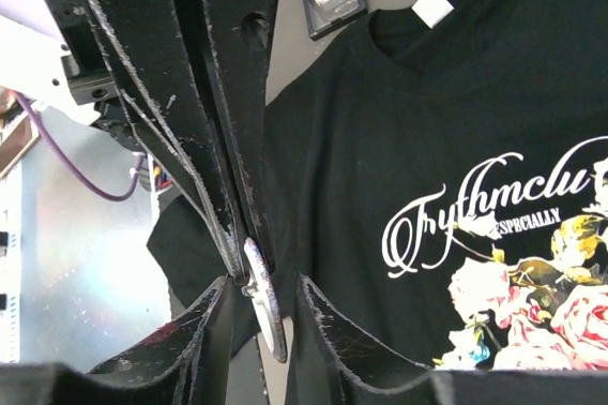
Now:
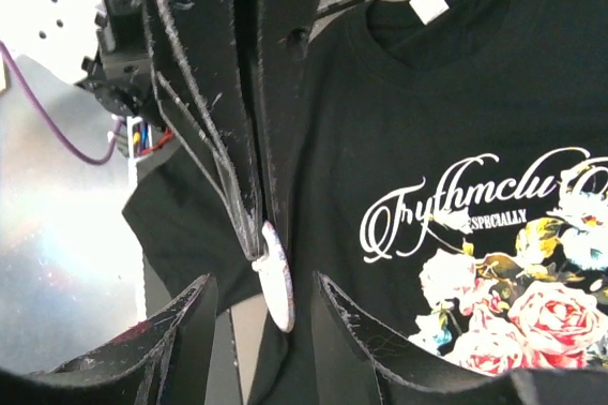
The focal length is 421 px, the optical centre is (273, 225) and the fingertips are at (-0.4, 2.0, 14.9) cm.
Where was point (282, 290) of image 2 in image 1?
[269, 313]
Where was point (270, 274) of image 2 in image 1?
[259, 299]
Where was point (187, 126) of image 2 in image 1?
[156, 142]
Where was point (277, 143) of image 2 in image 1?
[247, 146]
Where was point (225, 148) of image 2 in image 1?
[188, 157]
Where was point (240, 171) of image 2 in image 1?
[209, 182]
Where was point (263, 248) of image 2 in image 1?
[248, 268]
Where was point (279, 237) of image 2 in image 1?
[262, 253]
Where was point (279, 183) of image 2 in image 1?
[257, 193]
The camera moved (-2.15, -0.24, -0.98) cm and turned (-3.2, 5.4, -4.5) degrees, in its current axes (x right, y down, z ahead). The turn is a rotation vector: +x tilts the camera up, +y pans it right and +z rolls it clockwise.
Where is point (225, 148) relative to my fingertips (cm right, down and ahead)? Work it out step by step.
Same point in image 1: (188, 157)
Lens distortion: small
Corrected for the turn = (188, 157) rotated by (3.2, -5.4, 4.5) degrees = (151, 122)
Disparity in x = 151 − 225 = -74 px
Pixels from centre = 151 − 273 = -122 px
Depth = (focal length × move right − pixels from centre × move ahead) ÷ disparity = (421 × (-2.15) − (-122) × (-0.98)) ÷ (-74) = (-905.15 − 119.56) ÷ (-74) = -1024.71 ÷ (-74) = 13.8 cm
Right of the camera = (x − centre x) × depth ÷ focal length = (225 − 273) × 13.8 ÷ 421 = -1.6 cm
Down from the camera = (y − centre y) × depth ÷ focal length = (148 − 225) × 13.8 ÷ 421 = -2.5 cm
Offset = (right, down, depth) − fingertips = (-1.6, -2.5, 13.8) − (-0.4, 2.0, 14.9) = (-1.2, -4.5, -1.1) cm
Between the fingers? no
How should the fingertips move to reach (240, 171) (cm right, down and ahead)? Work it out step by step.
Same point in image 1: (209, 182)
Lens distortion: small
Corrected for the turn = (209, 182) rotated by (3.2, -5.4, 4.5) degrees = (172, 150)
Disparity in x = 172 − 240 = -68 px
Pixels from centre = 172 − 273 = -101 px
Depth = (focal length × move right − pixels from centre × move ahead) ÷ disparity = (421 × (-2.15) − (-101) × (-0.98)) ÷ (-68) = (-905.15 − 98.98) ÷ (-68) = -1004.13 ÷ (-68) = 14.8 cm
Right of the camera = (x − centre x) × depth ÷ focal length = (240 − 273) × 14.8 ÷ 421 = -1.2 cm
Down from the camera = (y − centre y) × depth ÷ focal length = (171 − 225) × 14.8 ÷ 421 = -1.9 cm
Offset = (right, down, depth) − fingertips = (-1.2, -1.9, 14.8) − (-0.4, 2.0, 14.9) = (-0.8, -3.9, -0.1) cm
Between the fingers? no
